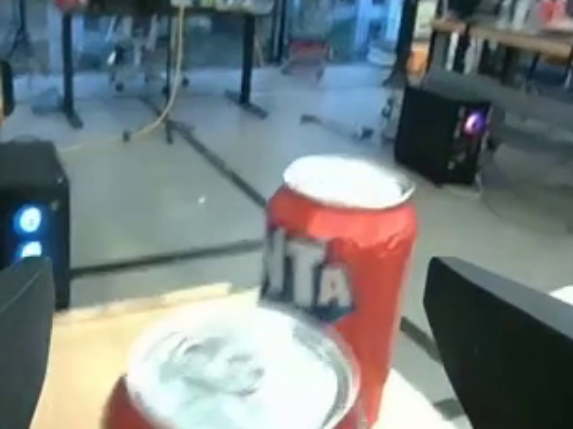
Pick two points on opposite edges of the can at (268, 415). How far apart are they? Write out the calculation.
Physical size ≈ 5.8 cm
Edge pixels: (105, 415), (362, 415)
Apparent size = 362 - 105 = 257 px
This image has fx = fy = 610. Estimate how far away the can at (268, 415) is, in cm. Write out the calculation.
Distance = focal length * physical size / apparent size = 610 * 5.8 / 257 = 13.8 cm
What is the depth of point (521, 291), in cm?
8.8
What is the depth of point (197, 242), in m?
2.64
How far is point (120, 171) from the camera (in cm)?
342.7
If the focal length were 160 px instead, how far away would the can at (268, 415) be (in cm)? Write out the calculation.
Distance = focal length * physical size / apparent size = 160 * 5.8 / 257 = 3.6 cm
